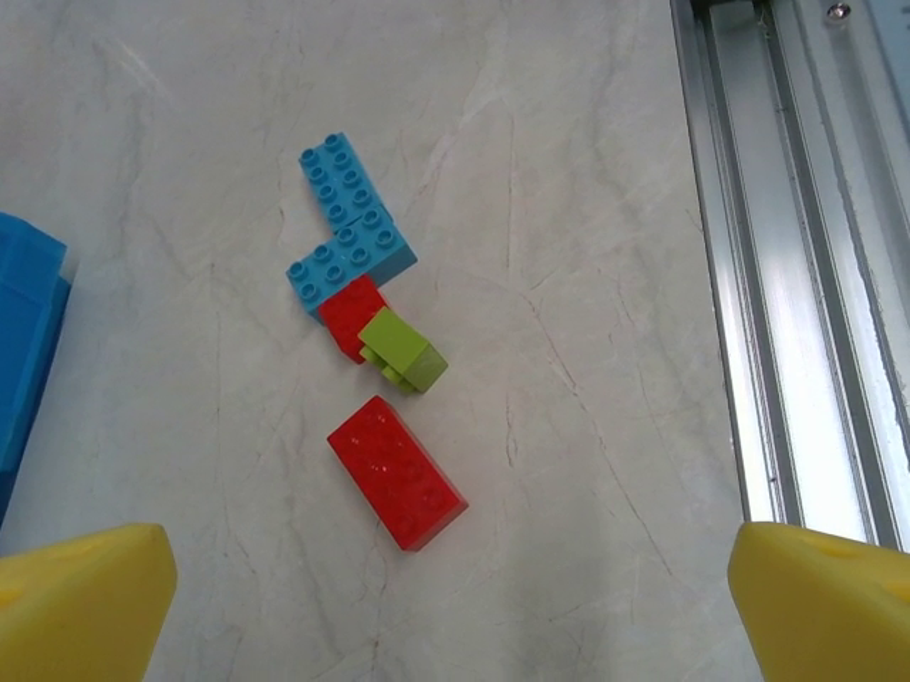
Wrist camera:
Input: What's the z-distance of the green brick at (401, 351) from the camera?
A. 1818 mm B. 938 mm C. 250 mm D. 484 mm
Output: C.
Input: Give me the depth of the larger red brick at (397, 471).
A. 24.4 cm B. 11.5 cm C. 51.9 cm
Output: A.
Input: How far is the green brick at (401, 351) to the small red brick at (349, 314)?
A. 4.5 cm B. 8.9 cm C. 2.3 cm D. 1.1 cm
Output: A.
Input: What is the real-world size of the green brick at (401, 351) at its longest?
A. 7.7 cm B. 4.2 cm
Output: B.
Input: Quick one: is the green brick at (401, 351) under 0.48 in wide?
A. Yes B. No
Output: B.
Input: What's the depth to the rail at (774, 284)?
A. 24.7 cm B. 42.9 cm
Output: A.
